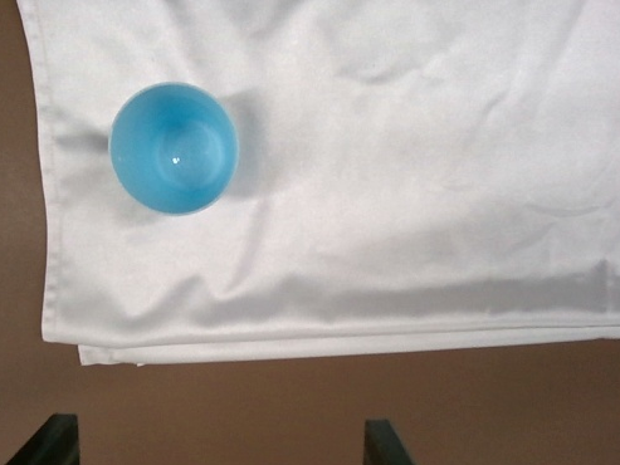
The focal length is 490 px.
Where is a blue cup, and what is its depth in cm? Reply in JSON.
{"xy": [175, 148], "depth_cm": 36.0}
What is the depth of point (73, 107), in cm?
35.7
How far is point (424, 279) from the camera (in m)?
0.38
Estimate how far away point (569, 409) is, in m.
0.40
